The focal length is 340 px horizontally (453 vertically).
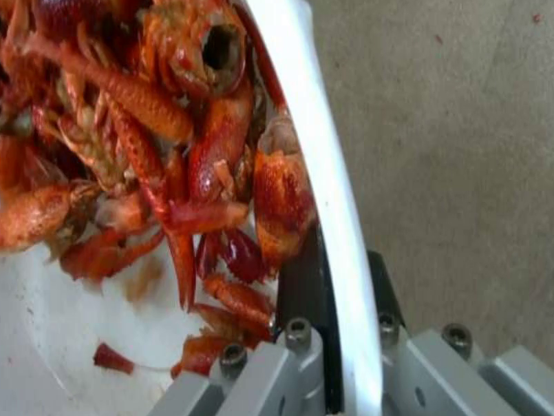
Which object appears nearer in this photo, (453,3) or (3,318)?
(3,318)

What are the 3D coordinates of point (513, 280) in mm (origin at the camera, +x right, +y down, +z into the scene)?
(495, 114, 674)

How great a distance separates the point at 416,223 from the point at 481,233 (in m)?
0.13

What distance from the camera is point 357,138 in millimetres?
757

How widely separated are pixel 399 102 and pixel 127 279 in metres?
0.63

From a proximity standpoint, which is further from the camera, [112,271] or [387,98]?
[387,98]

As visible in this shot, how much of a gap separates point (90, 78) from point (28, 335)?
133mm

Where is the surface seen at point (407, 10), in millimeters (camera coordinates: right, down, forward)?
(254, -287, 652)

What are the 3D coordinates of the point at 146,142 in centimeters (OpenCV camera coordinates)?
(-5.5, -2.0, 14.7)

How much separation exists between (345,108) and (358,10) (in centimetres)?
15.0

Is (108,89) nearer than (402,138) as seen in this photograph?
Yes

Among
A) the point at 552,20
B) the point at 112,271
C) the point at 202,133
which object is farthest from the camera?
the point at 552,20

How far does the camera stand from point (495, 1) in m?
0.59

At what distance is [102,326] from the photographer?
0.20m

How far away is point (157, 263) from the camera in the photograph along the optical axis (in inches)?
7.52

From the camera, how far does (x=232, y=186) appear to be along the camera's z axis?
0.474ft

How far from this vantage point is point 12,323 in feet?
0.66

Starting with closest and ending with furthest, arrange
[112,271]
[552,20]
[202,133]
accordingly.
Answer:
1. [202,133]
2. [112,271]
3. [552,20]

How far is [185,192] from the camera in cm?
15.0

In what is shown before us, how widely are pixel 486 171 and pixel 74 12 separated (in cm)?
70.2

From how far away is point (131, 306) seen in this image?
0.651 feet

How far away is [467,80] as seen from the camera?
2.048 feet

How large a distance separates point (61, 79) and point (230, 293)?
10.4 centimetres
